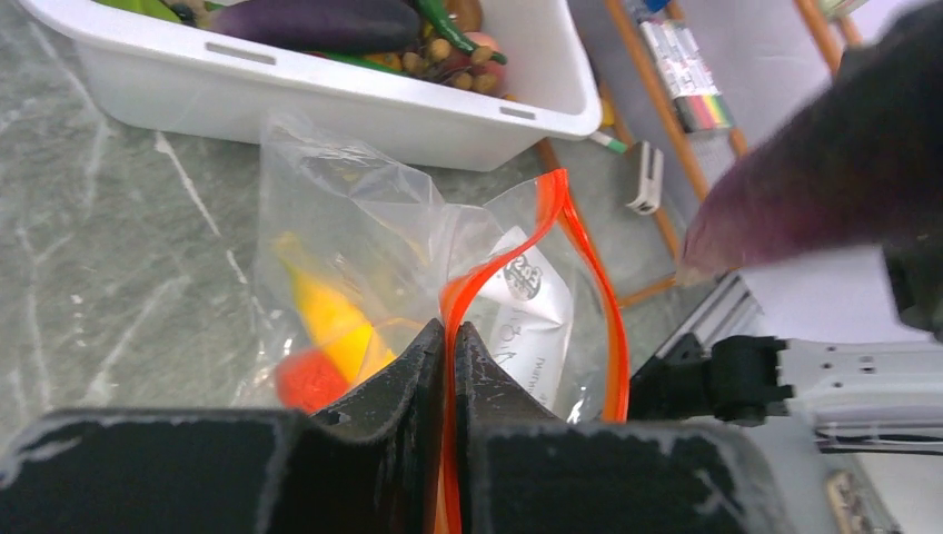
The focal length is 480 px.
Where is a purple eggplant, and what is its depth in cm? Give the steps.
Location: (341, 27)
Opposite edges: (209, 27), (419, 27)
Apparent size = 419 - 209 = 210 px
Real size ~ 17.4 cm
Distance from the camera = focal length * real size / apparent size = 480 * 17.4 / 210 = 39.8 cm
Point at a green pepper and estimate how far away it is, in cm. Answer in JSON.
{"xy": [456, 39], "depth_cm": 47.9}
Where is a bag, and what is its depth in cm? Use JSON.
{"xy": [338, 221], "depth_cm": 40.5}
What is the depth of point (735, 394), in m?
0.48
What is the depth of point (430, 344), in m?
0.12
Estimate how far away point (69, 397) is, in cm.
30.5
